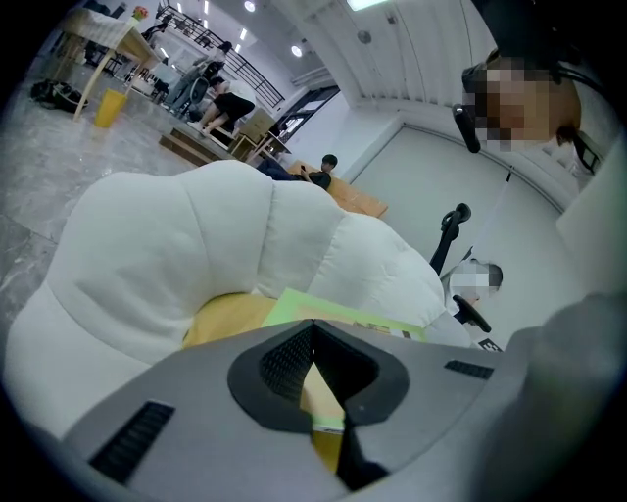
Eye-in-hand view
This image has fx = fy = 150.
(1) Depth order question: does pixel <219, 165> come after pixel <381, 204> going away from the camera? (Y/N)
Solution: N
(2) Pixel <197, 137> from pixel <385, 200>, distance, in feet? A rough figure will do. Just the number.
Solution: 9
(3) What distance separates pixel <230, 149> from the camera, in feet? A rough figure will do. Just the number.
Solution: 7
